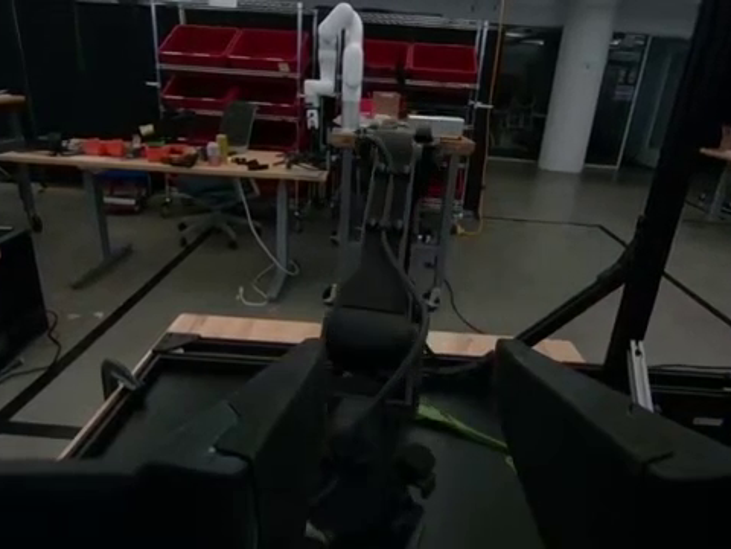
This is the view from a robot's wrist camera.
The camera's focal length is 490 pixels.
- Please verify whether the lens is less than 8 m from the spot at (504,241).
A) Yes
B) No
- A)
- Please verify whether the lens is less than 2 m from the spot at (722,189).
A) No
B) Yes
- A)
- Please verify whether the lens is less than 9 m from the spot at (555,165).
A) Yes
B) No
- A)
